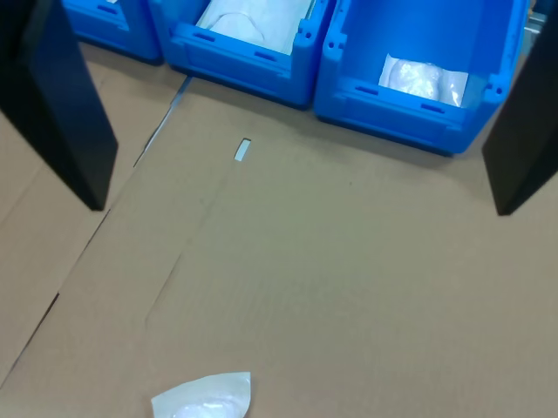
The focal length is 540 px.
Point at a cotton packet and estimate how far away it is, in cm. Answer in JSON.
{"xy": [425, 80], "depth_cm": 52.2}
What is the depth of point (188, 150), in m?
0.505
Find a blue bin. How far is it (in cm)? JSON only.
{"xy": [473, 37], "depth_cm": 58.4}
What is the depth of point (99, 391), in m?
0.391
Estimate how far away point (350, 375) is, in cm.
41.1
